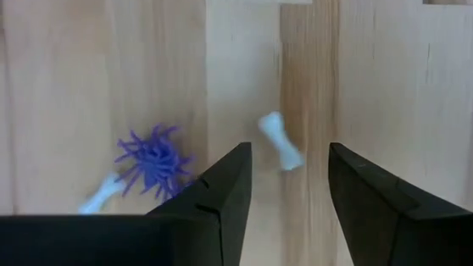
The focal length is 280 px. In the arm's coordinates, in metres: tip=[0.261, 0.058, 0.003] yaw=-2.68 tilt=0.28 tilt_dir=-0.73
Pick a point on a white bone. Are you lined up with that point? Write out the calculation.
White bone: at (269, 123)
Spot straight below the gripper: (295, 152)
Error right in the picture ≈ -0.012 m
Error up in the picture ≈ 0.012 m
Picture right, in the arm's axes = (cos(yaw), sin(yaw)) = (cos(-2.68), sin(-2.68)) = (-0.895, -0.445)
Picture up, in the arm's axes = (-sin(yaw), cos(yaw)) = (0.445, -0.895)
Move = error right × picture right + error up × picture up = -0.012 × (-0.895, -0.445) + 0.012 × (0.445, -0.895) = (0.016, -0.005) m
Goal = tip + move = (0.261, 0.058) + (0.016, -0.005) = (0.277, 0.053) m
Length of the move = √(0.016² + (-0.005)²) = 0.017 m
Lined up (within 0.02 m)? 0.017 < 0.02, so yes
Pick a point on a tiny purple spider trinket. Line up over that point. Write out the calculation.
Tiny purple spider trinket: at (161, 163)
Spot straight below the gripper: (295, 152)
Error right in the picture ≈ -0.057 m
Error up in the picture ≈ -0.005 m
Picture right, in the arm's axes = (cos(yaw), sin(yaw)) = (cos(-2.68), sin(-2.68)) = (-0.895, -0.445)
Picture up, in the arm's axes = (-sin(yaw), cos(yaw)) = (0.445, -0.895)
Move = error right × picture right + error up × picture up = -0.057 × (-0.895, -0.445) + (-0.005) × (0.445, -0.895) = (0.049, 0.030) m
Goal = tip + move = (0.261, 0.058) + (0.049, 0.030) = (0.310, 0.088) m
Length of the move = √(0.049² + 0.030²) = 0.057 m
Already lined up (within 0.02 m)? 0.057 ≥ 0.02, so no
